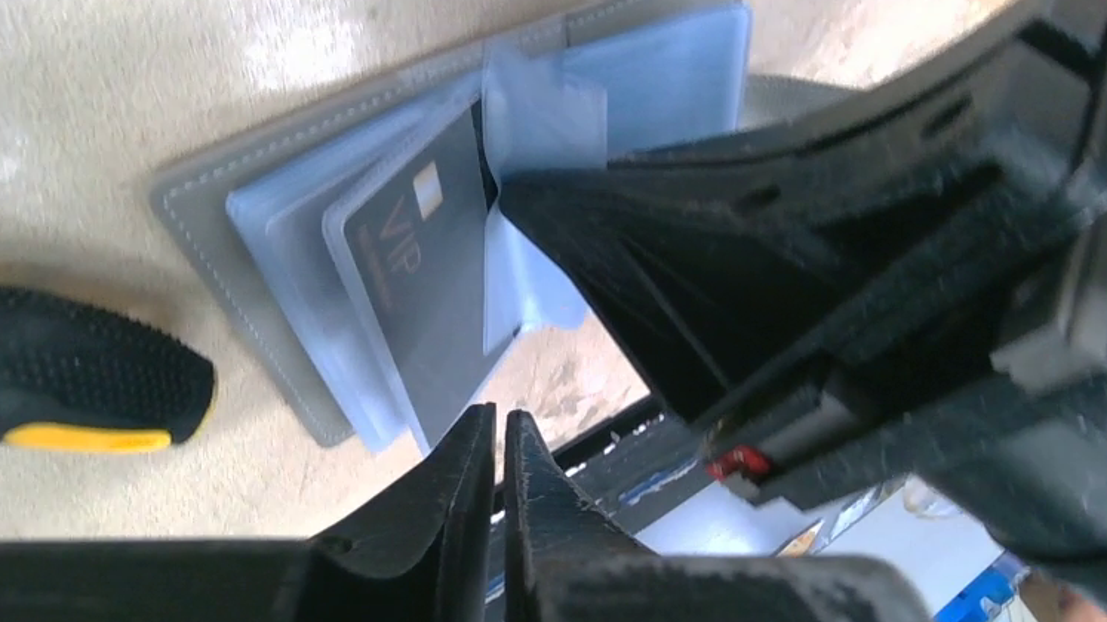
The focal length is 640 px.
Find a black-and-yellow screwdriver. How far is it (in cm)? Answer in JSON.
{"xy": [28, 369], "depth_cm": 11.0}
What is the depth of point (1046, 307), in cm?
7.4
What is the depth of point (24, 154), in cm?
11.3
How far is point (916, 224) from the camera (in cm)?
9.5
